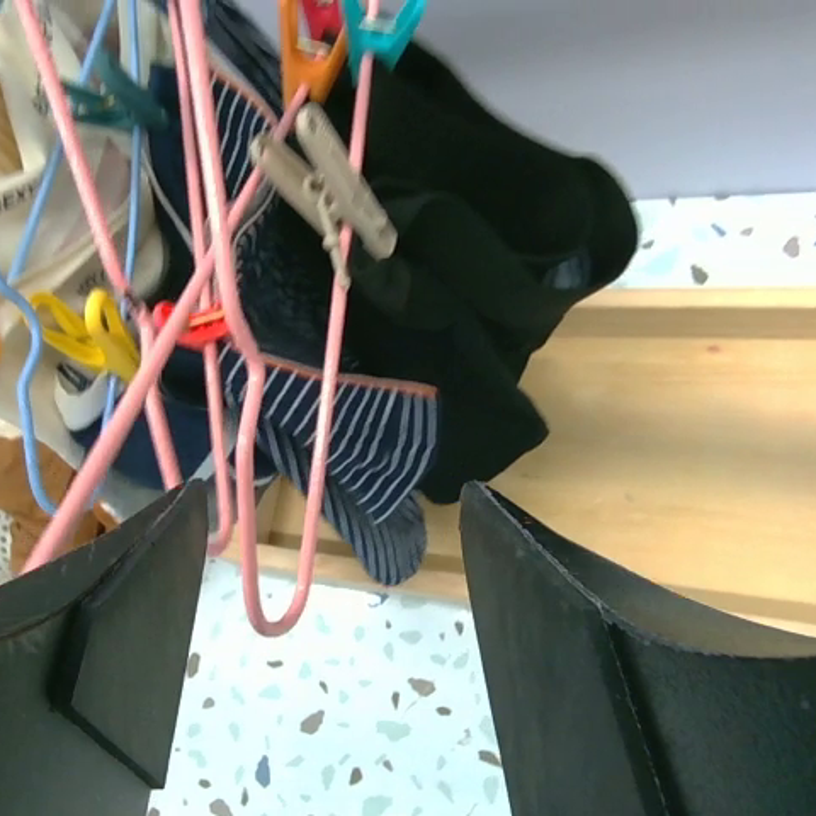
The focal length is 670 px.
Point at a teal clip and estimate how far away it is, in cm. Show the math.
Position in the image: (123, 106)
Edges: (95, 123), (134, 83)
Size in the image = sqrt((134 - 95)**2 + (123 - 83)**2) = 56 px
Actual size ~ 2.3 cm
Distance = focal length * actual size / size in the image = 670 * 2.3 / 56 = 27.5 cm
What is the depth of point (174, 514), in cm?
12.1
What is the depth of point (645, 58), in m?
0.444
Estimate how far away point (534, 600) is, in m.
0.093
